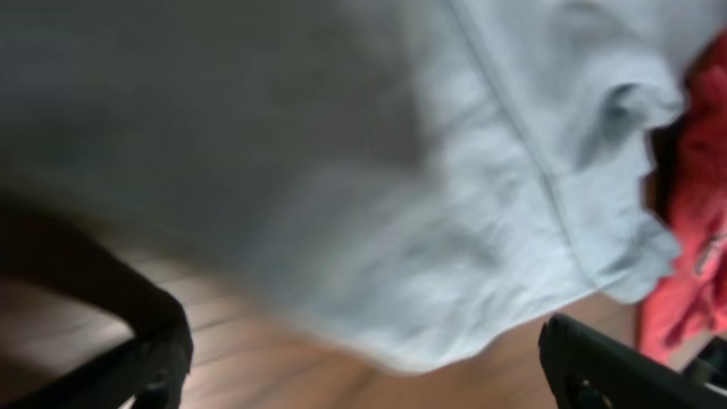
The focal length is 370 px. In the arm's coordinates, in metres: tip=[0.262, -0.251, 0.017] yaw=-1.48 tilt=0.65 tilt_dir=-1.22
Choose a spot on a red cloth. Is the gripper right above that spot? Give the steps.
Red cloth: at (685, 307)
Where the gripper would land: (308, 288)
Gap right in the picture ≈ 0.418 m
Gap up in the picture ≈ -0.150 m
Picture right, in the arm's axes = (cos(yaw), sin(yaw)) = (cos(-1.48), sin(-1.48)) = (0.091, -0.996)
Picture up, in the arm's axes = (-sin(yaw), cos(yaw)) = (0.996, 0.091)
Move = gap right · picture right + gap up · picture up = 0.418 · (0.091, -0.996) + (-0.150) · (0.996, 0.091) = (-0.111, -0.430) m
Goal = tip + move = (0.262, -0.251) + (-0.111, -0.430) = (0.151, -0.681) m
Length of the move = √((-0.111)² + (-0.430)²) = 0.444 m
Lined up (within 0.02 m)? 0.444 ≥ 0.02, so no
